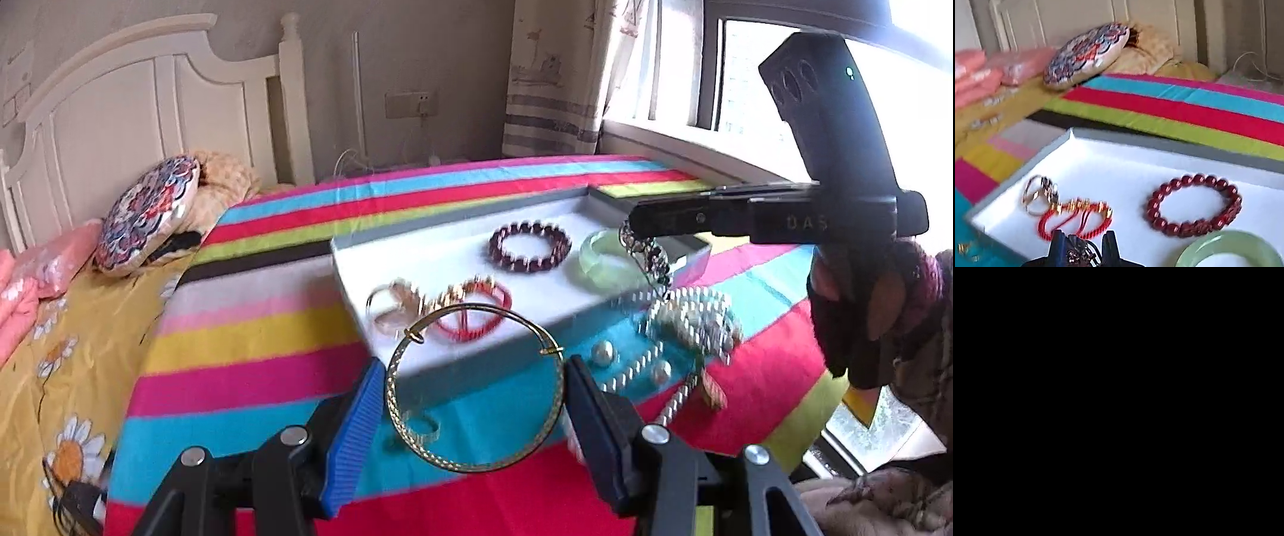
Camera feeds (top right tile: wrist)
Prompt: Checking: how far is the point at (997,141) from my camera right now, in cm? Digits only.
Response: 41.8

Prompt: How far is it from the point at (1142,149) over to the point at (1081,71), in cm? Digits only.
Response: 70.6

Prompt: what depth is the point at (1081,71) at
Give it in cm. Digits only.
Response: 95.4

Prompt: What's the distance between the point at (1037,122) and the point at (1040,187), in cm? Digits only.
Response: 20.1

